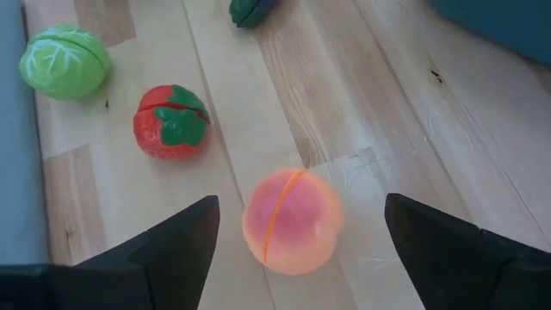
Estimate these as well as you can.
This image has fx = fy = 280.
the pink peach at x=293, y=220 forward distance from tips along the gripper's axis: 0.013m
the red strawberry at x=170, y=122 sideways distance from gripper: 0.069m to the left
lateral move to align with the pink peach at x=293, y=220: 0.003m to the left
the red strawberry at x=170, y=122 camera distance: 0.154m
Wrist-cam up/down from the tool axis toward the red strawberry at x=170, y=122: up
